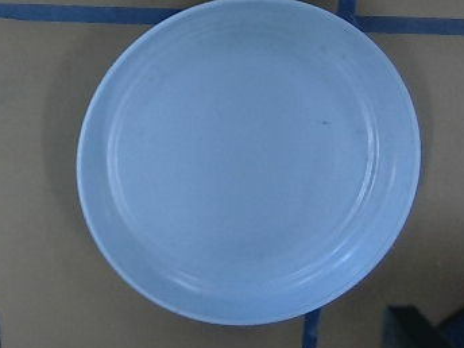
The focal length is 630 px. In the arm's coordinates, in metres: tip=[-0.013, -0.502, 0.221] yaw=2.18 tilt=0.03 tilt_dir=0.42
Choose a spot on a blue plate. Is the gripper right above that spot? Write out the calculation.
Blue plate: at (250, 143)
Where the gripper would land: (162, 140)
Error right in the image: about 0.054 m
Error up in the image: about -0.003 m
Image right, in the arm's axes = (cos(yaw), sin(yaw)) = (cos(2.18), sin(2.18)) = (-0.572, 0.820)
Image up, in the arm's axes = (-sin(yaw), cos(yaw)) = (-0.820, -0.572)
Move = error right * image right + error up * image up = 0.054 * (-0.572, 0.820) + (-0.003) * (-0.820, -0.572) = (-0.028, 0.046) m
Goal = tip + move = (-0.013, -0.502) + (-0.028, 0.046) = (-0.041, -0.456) m
Length of the move = sqrt((-0.028)^2 + 0.046^2) = 0.054 m
Lined up (within 0.02 m)? 0.054 >= 0.02, so no
